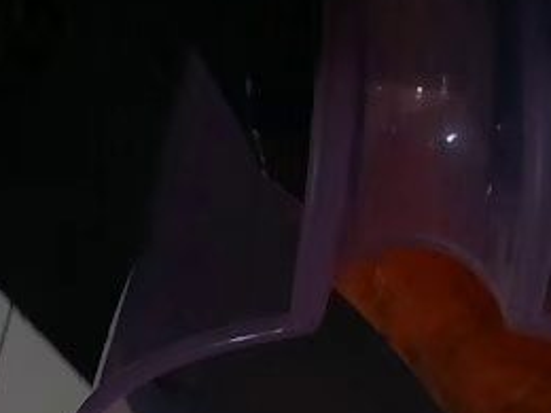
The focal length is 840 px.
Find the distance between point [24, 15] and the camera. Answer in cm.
I'd estimate 79.7 cm.
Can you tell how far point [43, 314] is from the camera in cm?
Depth: 91.2 cm.
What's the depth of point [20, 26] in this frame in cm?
79.9 cm, roughly.
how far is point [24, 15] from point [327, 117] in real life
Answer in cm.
My estimate is 77.3 cm.
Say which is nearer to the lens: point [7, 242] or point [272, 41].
That would be point [272, 41].
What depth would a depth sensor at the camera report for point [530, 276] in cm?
Looks like 8.0 cm.
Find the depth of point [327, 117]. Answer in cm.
About 7.6 cm.
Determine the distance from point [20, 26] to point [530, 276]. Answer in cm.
They're about 78.0 cm apart.
